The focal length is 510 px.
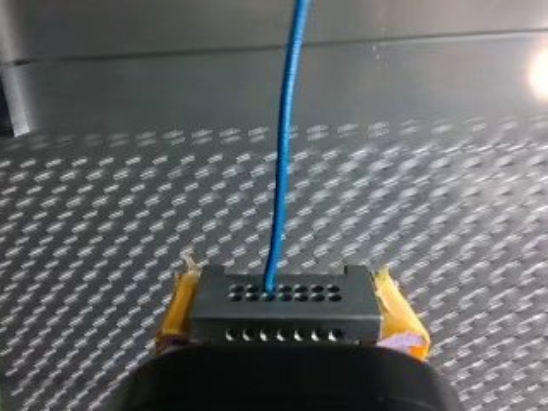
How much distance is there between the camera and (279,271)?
1.247 ft

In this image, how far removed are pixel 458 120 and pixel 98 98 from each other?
0.788ft

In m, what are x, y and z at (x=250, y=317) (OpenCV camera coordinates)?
(-0.005, 0.023, 0.107)

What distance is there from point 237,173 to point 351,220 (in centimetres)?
8.7

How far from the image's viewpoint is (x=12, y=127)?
0.37 m

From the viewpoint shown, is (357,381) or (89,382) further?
(89,382)

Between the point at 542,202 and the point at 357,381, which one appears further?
the point at 542,202

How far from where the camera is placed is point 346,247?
0.37 meters

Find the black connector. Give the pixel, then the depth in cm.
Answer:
[286, 324], 10.7 cm

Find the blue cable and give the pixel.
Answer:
[285,154]

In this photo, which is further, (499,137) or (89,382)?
(89,382)

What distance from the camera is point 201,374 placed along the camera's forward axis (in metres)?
0.08

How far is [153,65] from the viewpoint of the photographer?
346mm

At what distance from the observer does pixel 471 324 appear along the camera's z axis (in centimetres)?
37.2

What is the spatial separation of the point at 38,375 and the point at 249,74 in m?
0.31

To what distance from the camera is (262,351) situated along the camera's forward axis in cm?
8.1

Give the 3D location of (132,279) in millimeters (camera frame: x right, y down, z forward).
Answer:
(-109, 58, 397)

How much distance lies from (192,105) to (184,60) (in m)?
0.03

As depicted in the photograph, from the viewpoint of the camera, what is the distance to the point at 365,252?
36.6 cm
